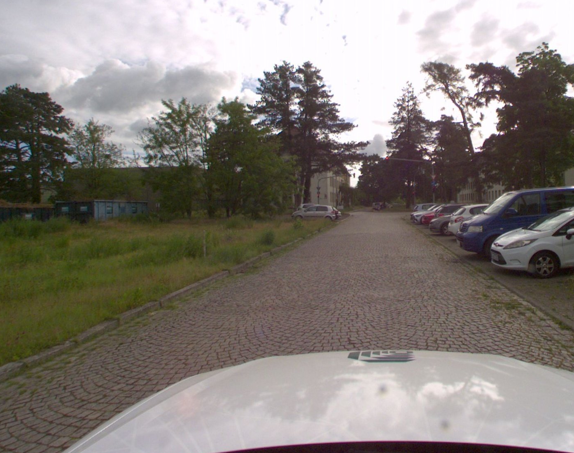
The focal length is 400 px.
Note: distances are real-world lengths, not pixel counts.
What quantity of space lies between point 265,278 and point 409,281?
10.2 feet

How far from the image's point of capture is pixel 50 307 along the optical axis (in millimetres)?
7181

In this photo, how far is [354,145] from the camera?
53.8 m

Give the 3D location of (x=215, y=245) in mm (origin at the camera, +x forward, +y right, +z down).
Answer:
(14142, -2153, 568)

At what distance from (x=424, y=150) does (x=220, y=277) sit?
6572 cm

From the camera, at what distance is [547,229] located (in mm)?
7527

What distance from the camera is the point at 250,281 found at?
29.3ft

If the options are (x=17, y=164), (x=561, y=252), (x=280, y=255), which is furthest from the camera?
(x=17, y=164)

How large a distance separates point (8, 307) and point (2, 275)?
323 cm

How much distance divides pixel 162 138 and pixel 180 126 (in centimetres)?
214

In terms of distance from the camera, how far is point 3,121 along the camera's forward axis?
61447 mm

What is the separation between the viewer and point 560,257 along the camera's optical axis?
291 inches

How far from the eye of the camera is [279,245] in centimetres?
1536

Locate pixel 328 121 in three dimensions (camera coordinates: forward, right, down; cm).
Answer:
(5608, 624, -1468)

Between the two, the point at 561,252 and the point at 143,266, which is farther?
the point at 143,266

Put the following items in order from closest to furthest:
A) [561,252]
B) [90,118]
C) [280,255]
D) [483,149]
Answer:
1. [561,252]
2. [280,255]
3. [483,149]
4. [90,118]

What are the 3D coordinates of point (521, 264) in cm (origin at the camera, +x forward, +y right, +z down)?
(766, 495, 83)

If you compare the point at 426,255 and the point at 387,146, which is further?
the point at 387,146

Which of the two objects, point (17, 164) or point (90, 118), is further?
point (90, 118)

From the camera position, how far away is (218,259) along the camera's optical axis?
1124 cm

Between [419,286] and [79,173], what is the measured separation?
65905mm

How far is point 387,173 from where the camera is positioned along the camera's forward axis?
7506 centimetres

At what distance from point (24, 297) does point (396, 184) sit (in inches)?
2780
